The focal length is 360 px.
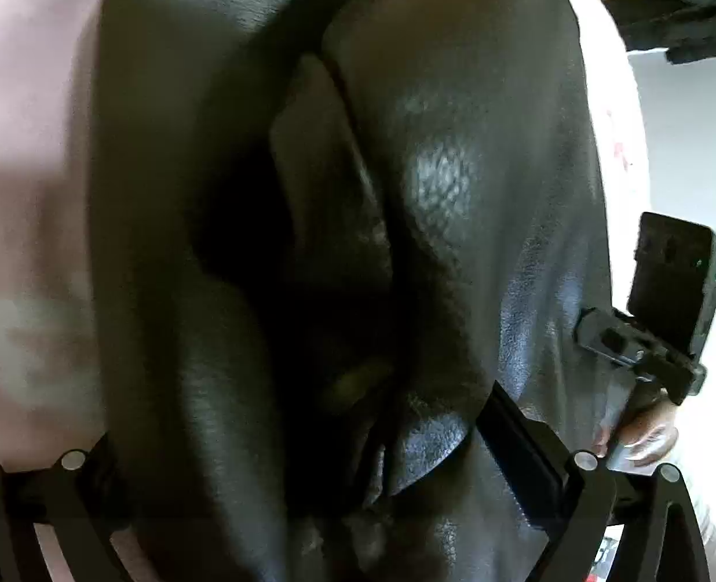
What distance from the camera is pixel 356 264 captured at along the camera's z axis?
75 millimetres

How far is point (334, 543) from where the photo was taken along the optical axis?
0.094 m

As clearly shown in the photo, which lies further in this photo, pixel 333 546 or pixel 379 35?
pixel 333 546

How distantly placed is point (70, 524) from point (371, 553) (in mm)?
90

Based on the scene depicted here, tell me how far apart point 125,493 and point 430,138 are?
10.5 centimetres

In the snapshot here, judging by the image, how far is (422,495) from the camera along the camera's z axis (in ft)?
0.312

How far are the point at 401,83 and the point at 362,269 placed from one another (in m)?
0.042

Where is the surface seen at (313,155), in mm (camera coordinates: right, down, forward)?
(-9, -29, 73)

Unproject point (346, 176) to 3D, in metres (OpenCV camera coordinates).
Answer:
(-0.002, -0.023, 0.070)

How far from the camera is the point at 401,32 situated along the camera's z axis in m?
0.067

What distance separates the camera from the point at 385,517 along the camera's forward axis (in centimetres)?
9.4

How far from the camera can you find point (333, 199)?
72 mm

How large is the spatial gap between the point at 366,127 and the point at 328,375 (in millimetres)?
58

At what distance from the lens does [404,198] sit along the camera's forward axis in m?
0.069

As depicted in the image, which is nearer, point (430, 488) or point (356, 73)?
point (356, 73)

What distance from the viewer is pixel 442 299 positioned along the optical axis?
0.258 ft

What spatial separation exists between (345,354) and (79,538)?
74mm

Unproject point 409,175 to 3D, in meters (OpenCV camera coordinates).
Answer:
(0.011, -0.023, 0.069)

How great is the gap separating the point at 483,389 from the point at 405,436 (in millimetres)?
27

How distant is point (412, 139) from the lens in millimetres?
69

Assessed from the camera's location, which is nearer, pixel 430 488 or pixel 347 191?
pixel 347 191
